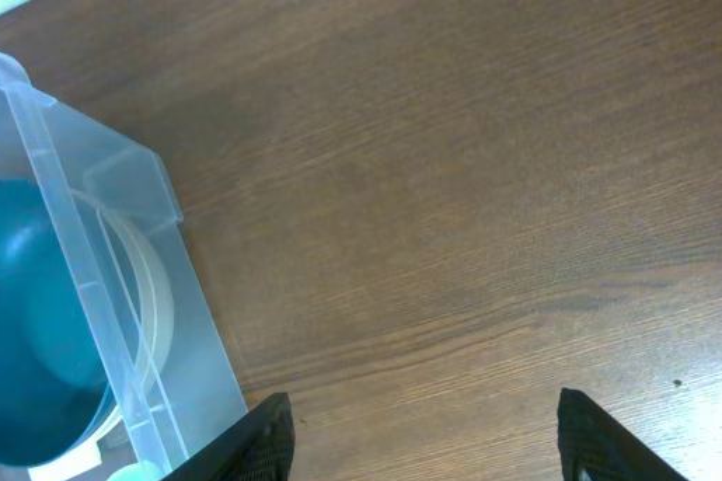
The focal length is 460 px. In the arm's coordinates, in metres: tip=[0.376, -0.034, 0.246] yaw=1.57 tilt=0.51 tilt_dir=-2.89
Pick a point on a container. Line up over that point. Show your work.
Container: pixel (41, 145)
Going straight down, the gripper lands at: (462, 318)
Error right in the image ~ -0.233 m
Error up in the image ~ 0.104 m
Image right, in the arm's axes = (cos(yaw), sin(yaw)) = (cos(1.57), sin(1.57)) = (0.001, 1.000)
Image up, in the arm's axes = (-sin(yaw), cos(yaw)) = (-1.000, 0.001)
Move = error right * image right + error up * image up = -0.233 * (0.001, 1.000) + 0.104 * (-1.000, 0.001) = (-0.104, -0.233) m
New position = tip + move = (0.376, -0.034) + (-0.104, -0.233) = (0.272, -0.267) m
Length of the move = sqrt((-0.104)**2 + (-0.233)**2) = 0.255 m
Lined up to begin with (within 0.02 m)? 0.255 >= 0.02, so no
